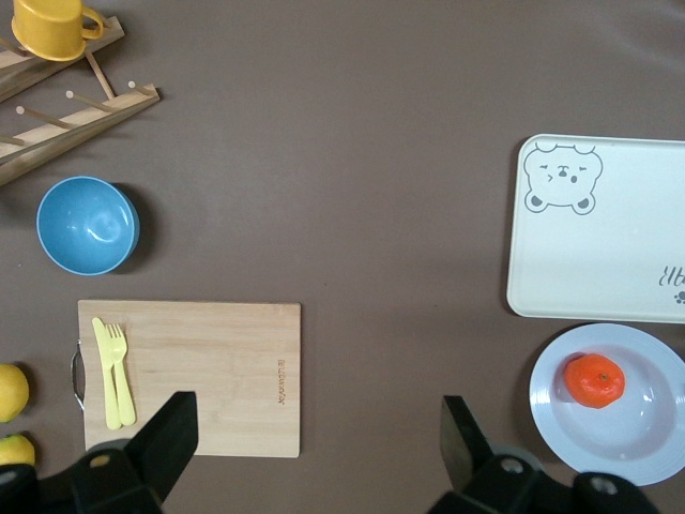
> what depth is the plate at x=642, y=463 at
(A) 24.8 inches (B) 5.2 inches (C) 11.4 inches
(A) 24.8 inches
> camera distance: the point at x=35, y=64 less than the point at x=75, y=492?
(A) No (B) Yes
(A) No
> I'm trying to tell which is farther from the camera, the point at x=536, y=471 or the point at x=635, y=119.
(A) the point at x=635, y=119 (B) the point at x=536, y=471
(A) the point at x=635, y=119
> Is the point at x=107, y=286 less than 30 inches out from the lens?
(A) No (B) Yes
(B) Yes
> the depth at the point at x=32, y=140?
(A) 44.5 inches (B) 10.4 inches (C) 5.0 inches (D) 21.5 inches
(D) 21.5 inches
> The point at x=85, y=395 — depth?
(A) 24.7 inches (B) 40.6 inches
(A) 24.7 inches
